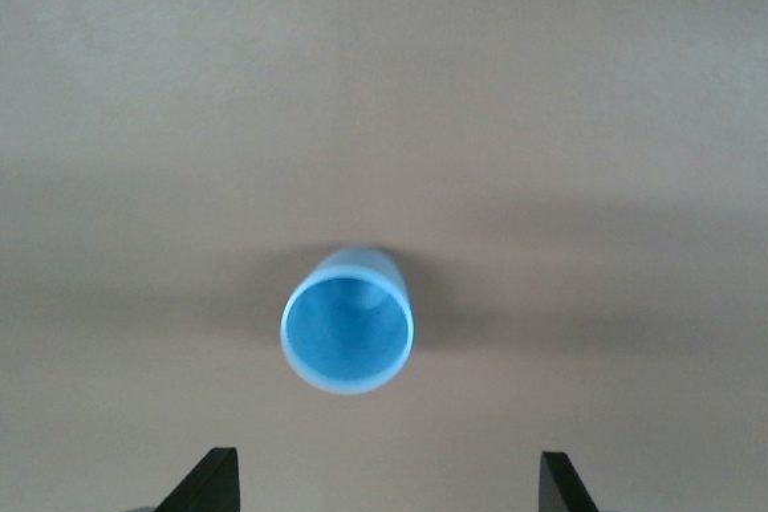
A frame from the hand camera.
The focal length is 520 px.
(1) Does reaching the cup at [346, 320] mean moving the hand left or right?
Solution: Left
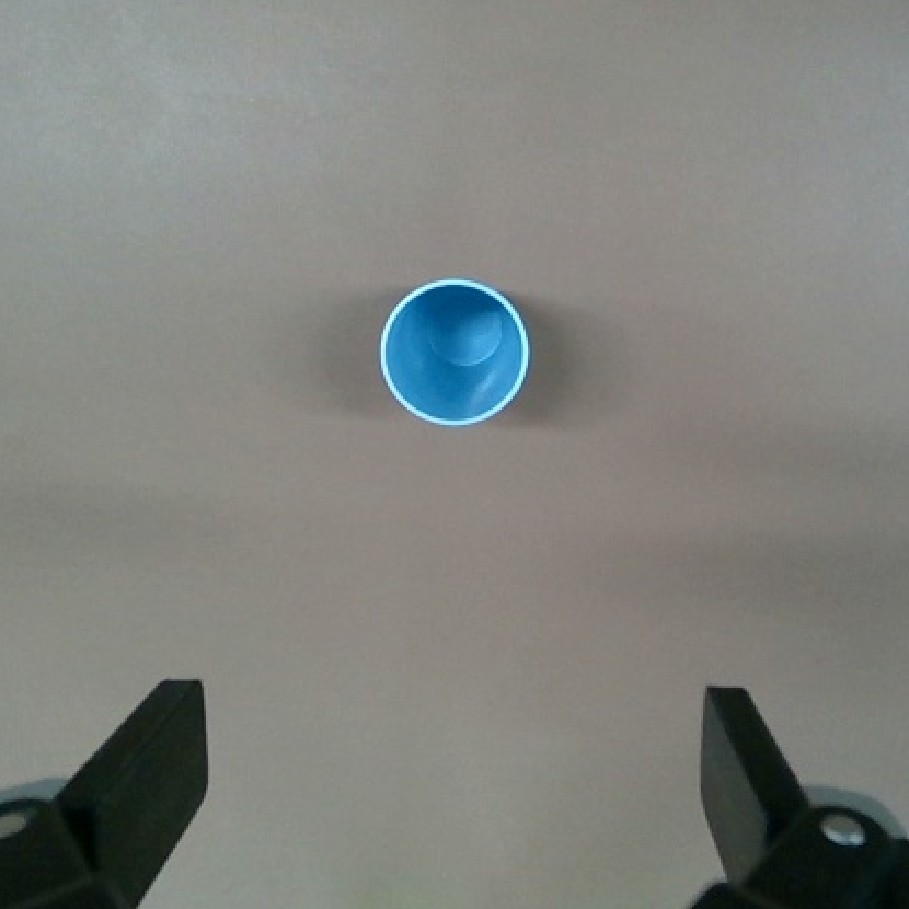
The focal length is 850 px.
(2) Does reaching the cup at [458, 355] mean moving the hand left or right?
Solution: Left
